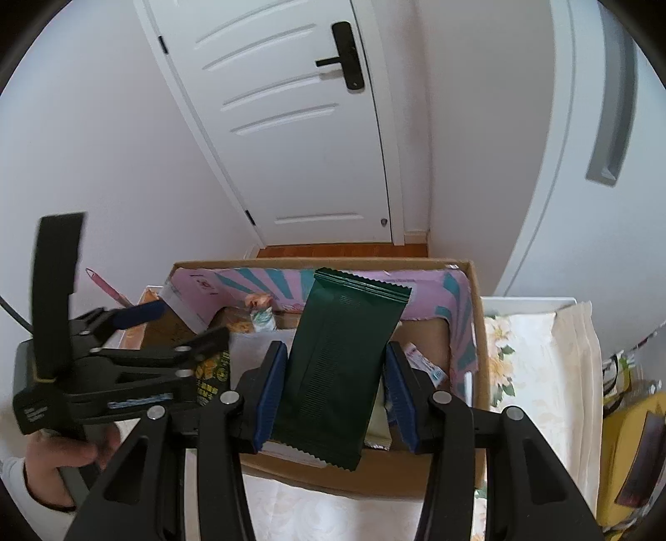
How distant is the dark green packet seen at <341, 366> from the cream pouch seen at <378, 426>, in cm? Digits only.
12.6
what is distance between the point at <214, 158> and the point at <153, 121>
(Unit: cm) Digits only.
37.8
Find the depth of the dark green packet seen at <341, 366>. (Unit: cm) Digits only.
11.1
